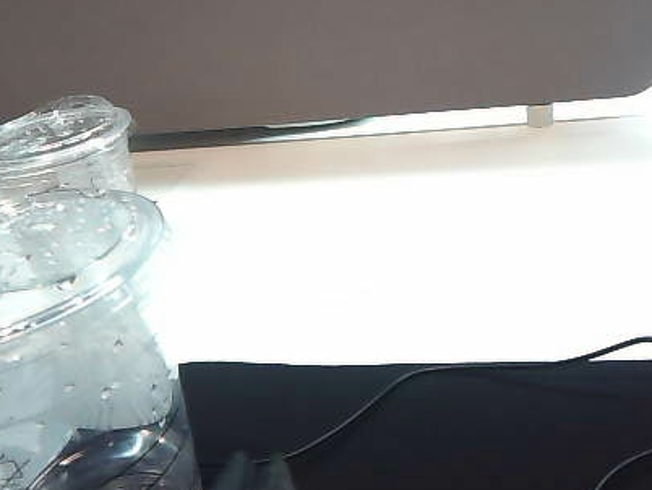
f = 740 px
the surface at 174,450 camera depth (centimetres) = 25
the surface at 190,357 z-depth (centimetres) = 42
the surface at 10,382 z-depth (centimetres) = 20
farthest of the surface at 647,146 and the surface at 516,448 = surface at 647,146
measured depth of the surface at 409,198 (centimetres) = 55
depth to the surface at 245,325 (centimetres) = 44
